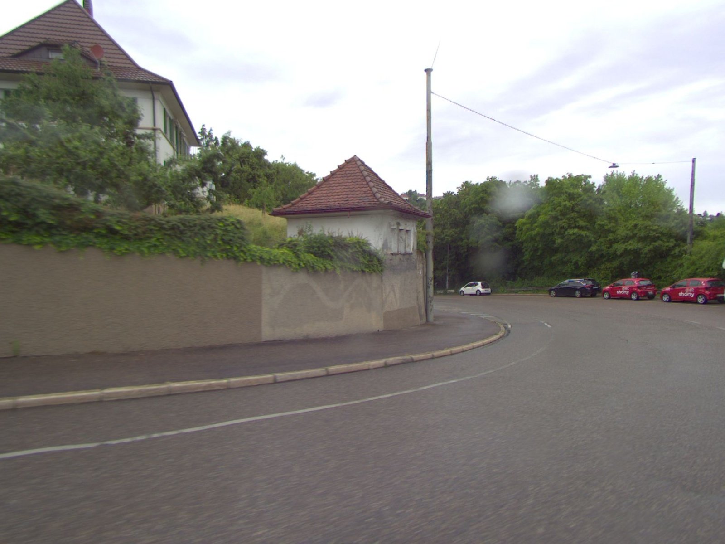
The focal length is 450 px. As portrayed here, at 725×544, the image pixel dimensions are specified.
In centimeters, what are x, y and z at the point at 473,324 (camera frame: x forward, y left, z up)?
(1800, -445, -203)

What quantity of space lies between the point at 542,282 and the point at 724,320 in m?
28.1

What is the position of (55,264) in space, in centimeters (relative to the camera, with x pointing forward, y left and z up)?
(724, 507, 11)

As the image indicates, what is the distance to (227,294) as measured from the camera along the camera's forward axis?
9353 mm

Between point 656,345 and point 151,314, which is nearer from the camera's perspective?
point 151,314

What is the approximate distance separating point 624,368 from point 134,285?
9303 millimetres

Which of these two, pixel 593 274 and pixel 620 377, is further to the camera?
pixel 593 274

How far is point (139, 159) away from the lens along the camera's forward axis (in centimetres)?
1183

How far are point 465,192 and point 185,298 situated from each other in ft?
176

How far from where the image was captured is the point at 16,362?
21.5 feet

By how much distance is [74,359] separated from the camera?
709cm

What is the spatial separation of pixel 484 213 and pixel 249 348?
148 ft

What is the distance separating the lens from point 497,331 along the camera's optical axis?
605 inches

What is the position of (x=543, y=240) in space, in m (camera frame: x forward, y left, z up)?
(46.42, -18.62, 3.07)

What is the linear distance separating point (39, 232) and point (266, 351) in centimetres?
431

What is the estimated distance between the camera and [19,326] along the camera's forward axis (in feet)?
22.8

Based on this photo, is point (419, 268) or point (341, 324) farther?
point (419, 268)

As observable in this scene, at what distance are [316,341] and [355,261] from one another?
328 cm

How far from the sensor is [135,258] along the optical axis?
8.04 m

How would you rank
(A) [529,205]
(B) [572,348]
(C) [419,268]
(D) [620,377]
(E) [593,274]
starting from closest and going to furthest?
(D) [620,377] < (B) [572,348] < (C) [419,268] < (E) [593,274] < (A) [529,205]

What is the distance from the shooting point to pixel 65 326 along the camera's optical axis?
7.33 m

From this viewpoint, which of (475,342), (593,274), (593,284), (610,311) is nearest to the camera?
(475,342)

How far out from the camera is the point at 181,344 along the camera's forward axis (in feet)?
28.2
